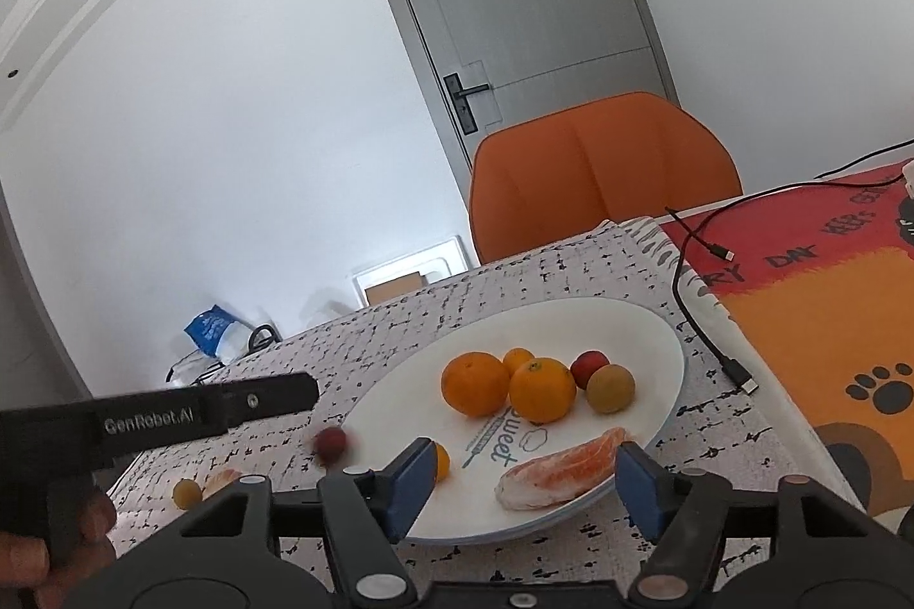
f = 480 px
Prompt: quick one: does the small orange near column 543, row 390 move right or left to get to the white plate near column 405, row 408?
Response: Left

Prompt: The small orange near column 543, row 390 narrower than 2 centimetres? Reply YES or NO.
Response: NO

